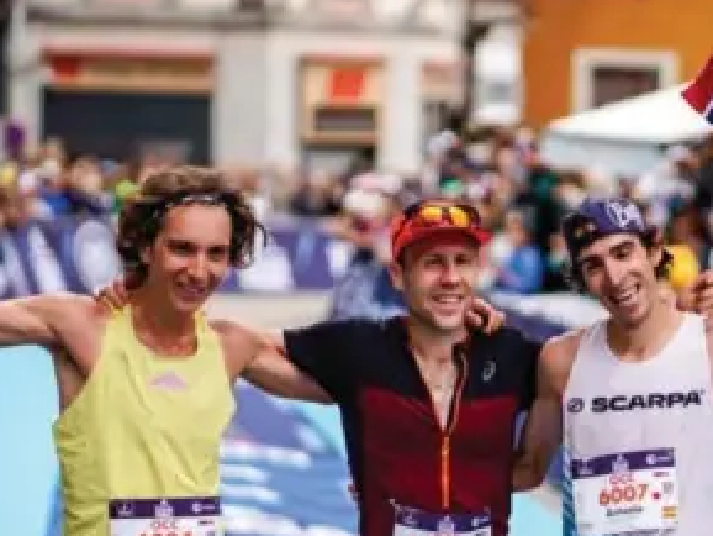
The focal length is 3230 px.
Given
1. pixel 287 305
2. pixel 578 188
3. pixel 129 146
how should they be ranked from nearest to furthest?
pixel 578 188
pixel 287 305
pixel 129 146

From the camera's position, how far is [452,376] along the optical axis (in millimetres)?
8040

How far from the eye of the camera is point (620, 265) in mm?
7913

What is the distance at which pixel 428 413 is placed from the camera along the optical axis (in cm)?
797

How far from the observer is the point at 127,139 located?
2026 inches

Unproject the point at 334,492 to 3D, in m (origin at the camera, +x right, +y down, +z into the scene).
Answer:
(-0.13, 1.35, 19.39)

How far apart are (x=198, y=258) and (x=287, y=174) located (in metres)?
42.4

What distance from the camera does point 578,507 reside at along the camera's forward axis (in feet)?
26.2

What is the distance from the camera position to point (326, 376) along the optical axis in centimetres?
814

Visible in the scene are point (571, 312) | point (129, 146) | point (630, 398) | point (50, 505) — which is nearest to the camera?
point (630, 398)

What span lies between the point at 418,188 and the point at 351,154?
44.6ft

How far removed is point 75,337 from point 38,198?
107 ft

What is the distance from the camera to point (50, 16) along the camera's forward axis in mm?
51962

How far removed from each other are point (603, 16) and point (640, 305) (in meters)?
51.6

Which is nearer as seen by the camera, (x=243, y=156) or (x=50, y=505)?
(x=50, y=505)

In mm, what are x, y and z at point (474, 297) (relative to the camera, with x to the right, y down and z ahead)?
(299, 75, 8159)

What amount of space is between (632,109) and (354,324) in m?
15.7

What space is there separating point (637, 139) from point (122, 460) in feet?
47.0

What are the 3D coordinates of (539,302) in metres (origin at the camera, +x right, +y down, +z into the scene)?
(1.36, 0.26, 24.05)

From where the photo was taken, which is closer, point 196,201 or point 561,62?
point 196,201

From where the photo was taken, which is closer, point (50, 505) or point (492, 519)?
point (492, 519)

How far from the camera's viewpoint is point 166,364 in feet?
26.1

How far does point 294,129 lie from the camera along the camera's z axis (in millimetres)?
51944
